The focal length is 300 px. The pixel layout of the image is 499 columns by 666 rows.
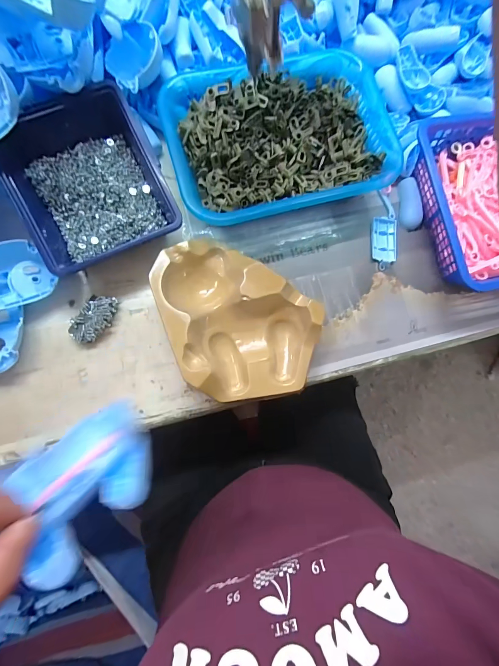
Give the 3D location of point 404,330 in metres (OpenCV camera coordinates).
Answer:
(0.194, -0.003, 0.373)

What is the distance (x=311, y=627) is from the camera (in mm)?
182

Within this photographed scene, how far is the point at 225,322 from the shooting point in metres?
0.329

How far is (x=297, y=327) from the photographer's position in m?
0.333

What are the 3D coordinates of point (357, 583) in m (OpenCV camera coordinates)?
(0.068, 0.157, 0.188)

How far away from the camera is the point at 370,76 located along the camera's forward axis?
36.1 centimetres

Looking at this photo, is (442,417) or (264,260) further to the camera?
(442,417)

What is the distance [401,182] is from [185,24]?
32.6cm

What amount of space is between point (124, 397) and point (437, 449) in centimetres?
114.0

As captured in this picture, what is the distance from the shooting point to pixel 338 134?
355 mm

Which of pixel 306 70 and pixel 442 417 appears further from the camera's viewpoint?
pixel 442 417

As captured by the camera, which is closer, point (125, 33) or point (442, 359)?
point (125, 33)

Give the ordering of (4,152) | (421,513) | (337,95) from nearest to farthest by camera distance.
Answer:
(4,152)
(337,95)
(421,513)

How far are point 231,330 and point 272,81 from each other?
0.942 ft

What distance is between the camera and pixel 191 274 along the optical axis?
335mm

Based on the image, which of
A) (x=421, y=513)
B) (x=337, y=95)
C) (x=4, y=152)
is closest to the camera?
(x=4, y=152)

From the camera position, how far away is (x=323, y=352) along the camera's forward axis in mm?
363

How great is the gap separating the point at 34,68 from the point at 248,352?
14.03 inches

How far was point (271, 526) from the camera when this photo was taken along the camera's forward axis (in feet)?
1.085

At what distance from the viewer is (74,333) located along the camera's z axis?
1.081ft

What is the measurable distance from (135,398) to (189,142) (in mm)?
298

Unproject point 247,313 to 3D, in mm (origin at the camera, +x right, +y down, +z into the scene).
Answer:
(-2, -22, 332)

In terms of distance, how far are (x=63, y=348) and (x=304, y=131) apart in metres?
0.380
